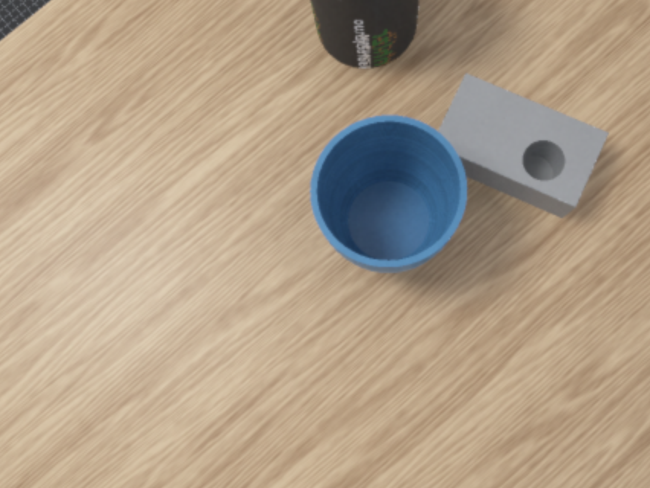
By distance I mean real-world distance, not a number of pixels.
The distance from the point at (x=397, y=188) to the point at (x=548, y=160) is 11 cm.
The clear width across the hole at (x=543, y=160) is 3 cm.
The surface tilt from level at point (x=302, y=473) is 0 degrees.
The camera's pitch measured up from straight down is 14 degrees.
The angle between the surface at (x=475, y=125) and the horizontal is 0 degrees.
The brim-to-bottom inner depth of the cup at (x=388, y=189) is 7 cm.
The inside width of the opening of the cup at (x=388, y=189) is 8 cm.
